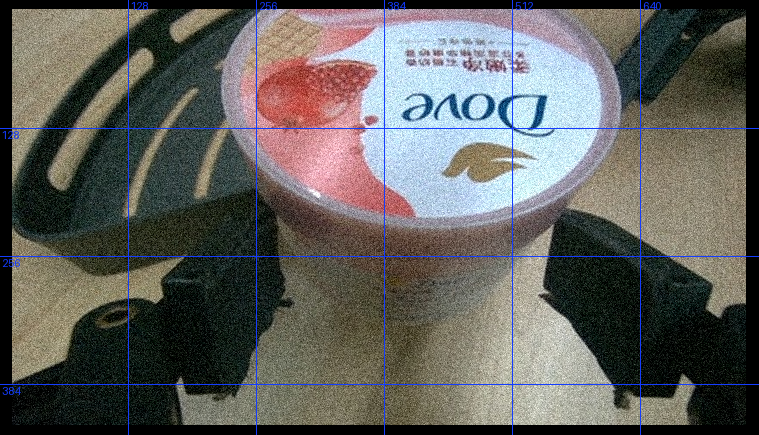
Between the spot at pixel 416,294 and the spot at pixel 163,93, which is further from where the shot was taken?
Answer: spot at pixel 163,93
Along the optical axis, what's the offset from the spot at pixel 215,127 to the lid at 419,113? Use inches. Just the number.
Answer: -6.8
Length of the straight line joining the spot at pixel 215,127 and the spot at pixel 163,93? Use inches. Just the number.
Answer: 2.2
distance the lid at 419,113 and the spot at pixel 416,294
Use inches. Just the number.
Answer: 1.7
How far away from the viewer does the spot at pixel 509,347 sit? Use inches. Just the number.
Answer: 6.9
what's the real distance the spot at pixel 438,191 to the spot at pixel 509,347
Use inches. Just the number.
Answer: 5.3
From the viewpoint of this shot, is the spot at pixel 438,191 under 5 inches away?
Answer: yes
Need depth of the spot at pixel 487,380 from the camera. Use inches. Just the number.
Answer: 6.6
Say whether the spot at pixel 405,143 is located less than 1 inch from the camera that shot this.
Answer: no
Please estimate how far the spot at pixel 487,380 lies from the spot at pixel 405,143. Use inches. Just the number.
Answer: 5.4
